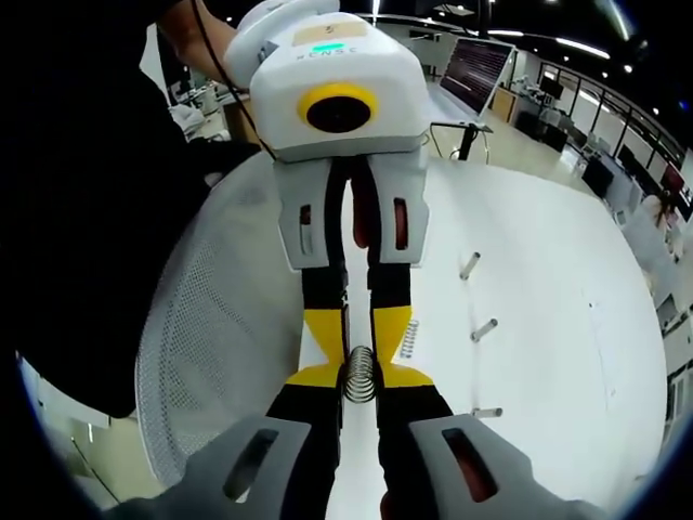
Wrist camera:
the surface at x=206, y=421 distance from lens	16 centimeters.
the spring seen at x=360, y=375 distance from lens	11 centimeters.
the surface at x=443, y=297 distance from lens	32 centimeters.
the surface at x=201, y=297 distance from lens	22 centimeters.
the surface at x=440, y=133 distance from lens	250 centimeters.
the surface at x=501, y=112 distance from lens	325 centimeters.
